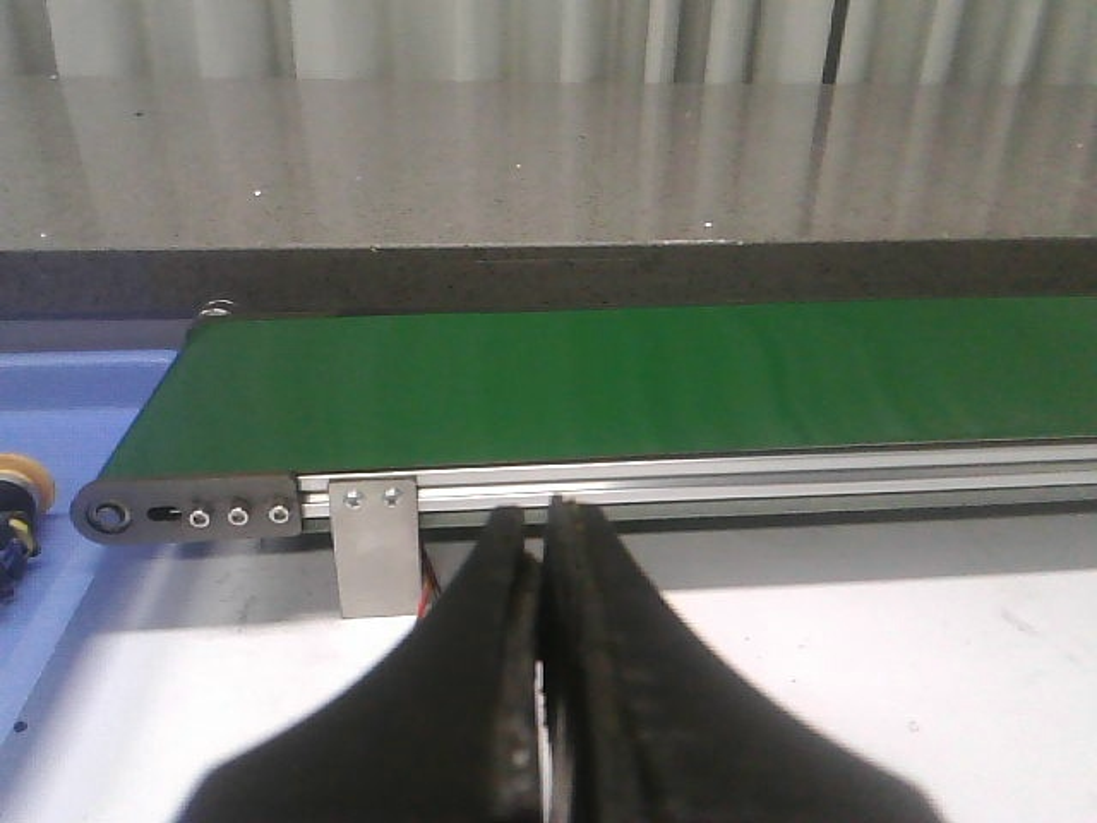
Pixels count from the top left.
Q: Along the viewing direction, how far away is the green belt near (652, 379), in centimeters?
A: It's 39.6 cm away.
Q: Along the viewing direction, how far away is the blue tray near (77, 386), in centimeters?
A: It's 49.5 cm away.
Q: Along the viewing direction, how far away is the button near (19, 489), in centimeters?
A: It's 37.9 cm away.
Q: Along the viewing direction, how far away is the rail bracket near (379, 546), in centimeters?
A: It's 33.8 cm away.
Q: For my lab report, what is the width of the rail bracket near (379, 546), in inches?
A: 1.3 in wide.
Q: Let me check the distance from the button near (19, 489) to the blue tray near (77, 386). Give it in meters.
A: That's roughly 0.129 m.
